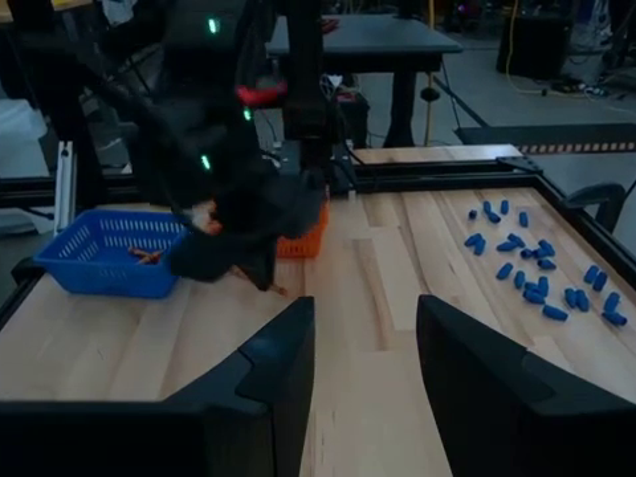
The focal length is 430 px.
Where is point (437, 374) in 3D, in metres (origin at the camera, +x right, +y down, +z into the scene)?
(0.025, 0.028, 0.089)

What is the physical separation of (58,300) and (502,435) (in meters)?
0.55

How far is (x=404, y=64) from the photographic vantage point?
40.85 inches

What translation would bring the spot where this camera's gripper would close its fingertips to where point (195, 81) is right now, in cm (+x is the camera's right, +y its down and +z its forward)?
(-11.0, -14.5, 23.7)

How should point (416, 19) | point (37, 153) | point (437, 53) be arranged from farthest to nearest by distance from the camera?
point (37, 153) → point (416, 19) → point (437, 53)

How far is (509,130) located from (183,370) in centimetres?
327.2

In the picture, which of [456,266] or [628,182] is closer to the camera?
[456,266]

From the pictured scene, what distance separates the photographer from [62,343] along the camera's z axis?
0.45m

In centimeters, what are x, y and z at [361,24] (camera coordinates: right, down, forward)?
(12.9, -63.7, 127.9)

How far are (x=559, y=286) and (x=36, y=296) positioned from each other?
62.1 cm

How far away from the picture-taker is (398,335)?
449 millimetres

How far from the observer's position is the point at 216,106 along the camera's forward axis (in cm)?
33.8

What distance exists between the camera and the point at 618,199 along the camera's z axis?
0.63 m

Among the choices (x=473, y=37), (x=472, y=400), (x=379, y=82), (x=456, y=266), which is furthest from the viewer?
(x=473, y=37)

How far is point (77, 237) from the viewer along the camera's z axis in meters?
0.54

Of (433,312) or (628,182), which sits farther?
(628,182)

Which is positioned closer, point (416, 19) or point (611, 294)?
point (611, 294)

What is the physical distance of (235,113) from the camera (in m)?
0.35

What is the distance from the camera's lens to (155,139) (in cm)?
30.7

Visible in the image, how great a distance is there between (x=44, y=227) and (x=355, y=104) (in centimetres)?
178.6

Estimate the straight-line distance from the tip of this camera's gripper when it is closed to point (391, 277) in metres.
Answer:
0.43

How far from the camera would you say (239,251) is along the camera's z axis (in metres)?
0.39

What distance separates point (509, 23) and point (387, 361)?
4786 millimetres

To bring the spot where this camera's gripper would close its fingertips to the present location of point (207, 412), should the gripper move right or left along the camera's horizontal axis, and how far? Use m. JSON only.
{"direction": "left", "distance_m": 0.021}

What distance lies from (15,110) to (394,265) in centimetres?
206.2

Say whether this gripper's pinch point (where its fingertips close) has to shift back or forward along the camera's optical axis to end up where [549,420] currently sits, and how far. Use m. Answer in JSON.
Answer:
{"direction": "back", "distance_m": 0.056}

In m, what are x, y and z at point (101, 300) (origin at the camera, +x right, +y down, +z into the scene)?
(-0.252, 0.072, 0.502)
